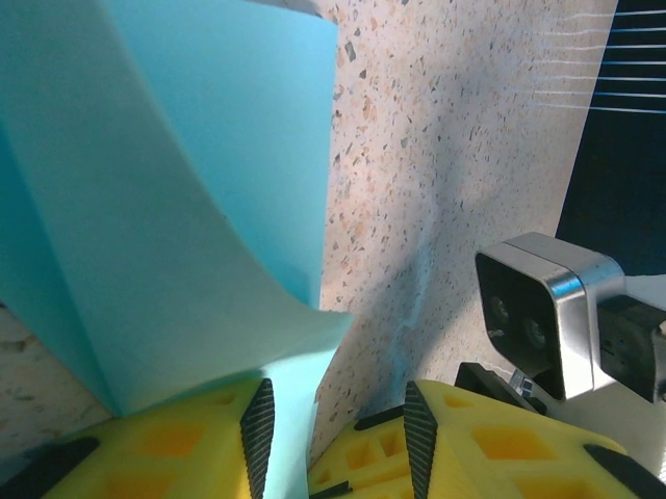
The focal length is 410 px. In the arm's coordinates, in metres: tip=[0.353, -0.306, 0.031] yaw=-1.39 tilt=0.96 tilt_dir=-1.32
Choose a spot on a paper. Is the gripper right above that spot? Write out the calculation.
Paper: pixel (142, 182)
Where the gripper would land: (294, 374)
Gap right in the picture ≈ -0.027 m
Gap up in the picture ≈ 0.054 m
Picture right, in the arm's axes = (cos(yaw), sin(yaw)) = (cos(-1.39), sin(-1.39)) = (0.180, -0.984)
Picture up, in the arm's axes = (-sin(yaw), cos(yaw)) = (0.984, 0.180)
Move = gap right * picture right + gap up * picture up = -0.027 * (0.180, -0.984) + 0.054 * (0.984, 0.180) = (0.048, 0.036) m
Target = tip + move = (0.353, -0.306) + (0.048, 0.036) = (0.401, -0.270) m
Length of the move = sqrt(0.048^2 + 0.036^2) = 0.060 m
Lined up (within 0.02 m)? 0.060 >= 0.02, so no
